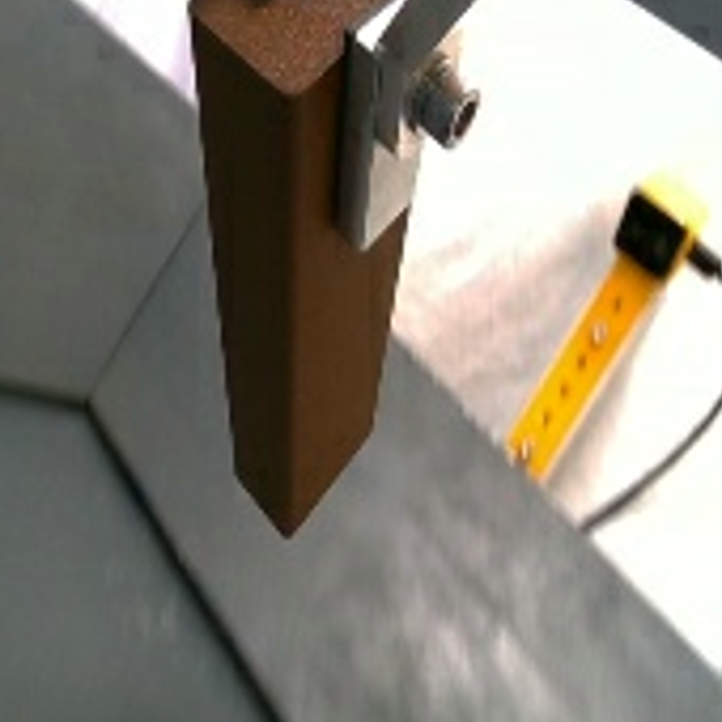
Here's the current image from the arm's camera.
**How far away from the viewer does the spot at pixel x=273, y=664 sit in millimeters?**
351 millimeters

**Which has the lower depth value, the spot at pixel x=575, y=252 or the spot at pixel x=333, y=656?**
the spot at pixel x=333, y=656

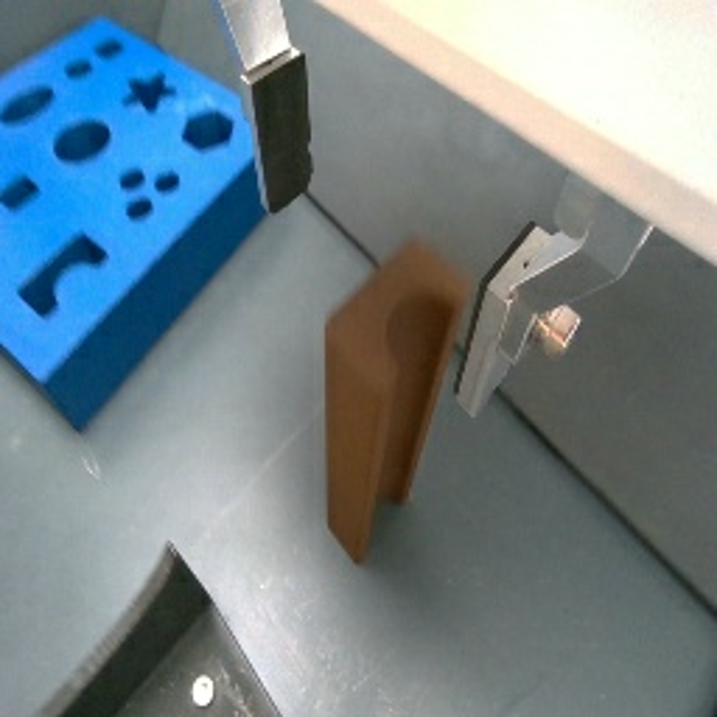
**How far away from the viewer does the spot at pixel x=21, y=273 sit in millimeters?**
282 millimeters

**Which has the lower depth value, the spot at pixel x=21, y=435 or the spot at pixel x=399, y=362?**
the spot at pixel x=399, y=362

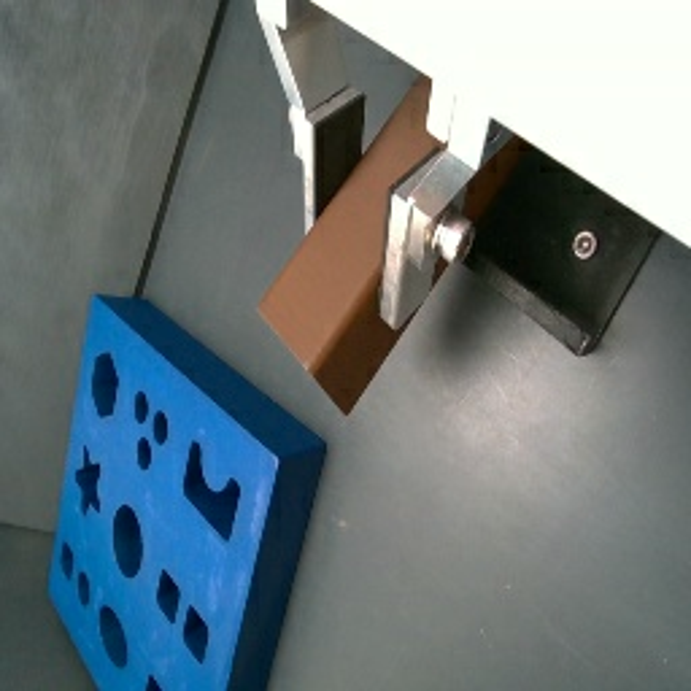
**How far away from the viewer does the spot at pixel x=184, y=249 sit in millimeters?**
369 millimeters

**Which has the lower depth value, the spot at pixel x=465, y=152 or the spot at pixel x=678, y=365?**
the spot at pixel x=465, y=152

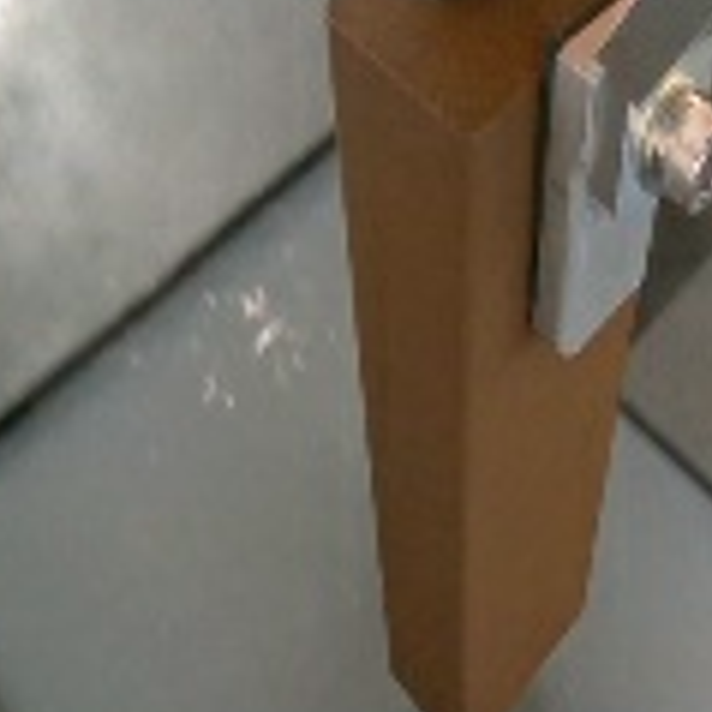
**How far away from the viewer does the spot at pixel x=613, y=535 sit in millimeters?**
306 millimeters

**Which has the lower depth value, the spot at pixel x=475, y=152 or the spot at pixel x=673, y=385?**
the spot at pixel x=475, y=152

